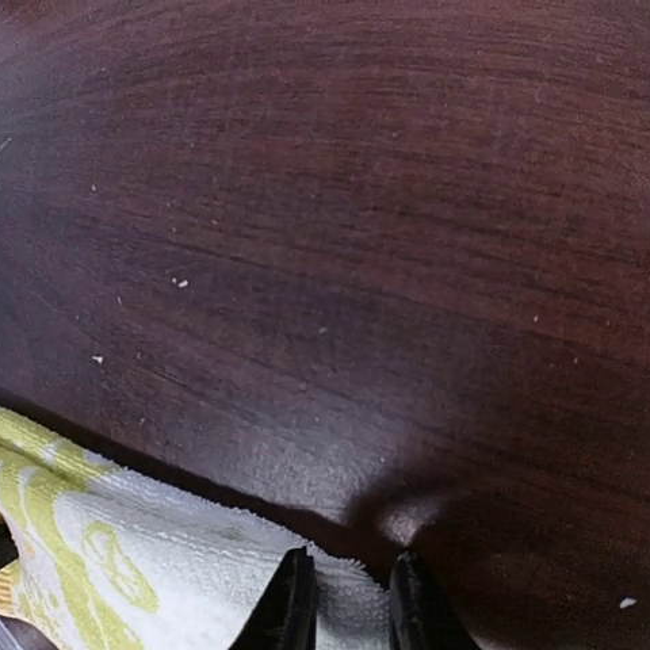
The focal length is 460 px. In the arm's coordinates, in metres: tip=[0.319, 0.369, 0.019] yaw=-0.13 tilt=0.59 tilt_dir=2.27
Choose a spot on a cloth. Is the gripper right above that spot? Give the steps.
Cloth: at (132, 562)
Where the gripper would land: (356, 564)
Error right in the image ~ -0.065 m
Error up in the image ~ -0.014 m
Image right, in the arm's axes = (cos(yaw), sin(yaw)) = (cos(-0.13), sin(-0.13)) = (0.992, -0.130)
Image up, in the arm's axes = (-sin(yaw), cos(yaw)) = (0.130, 0.992)
Move = error right * image right + error up * image up = -0.065 * (0.992, -0.130) + (-0.014) * (0.130, 0.992) = (-0.066, -0.005) m
Target = tip + move = (0.319, 0.369) + (-0.066, -0.005) = (0.253, 0.364) m
Distance to move = sqrt((-0.066)**2 + (-0.005)**2) = 0.066 m
Lined up (within 0.02 m)? 0.066 >= 0.02, so no
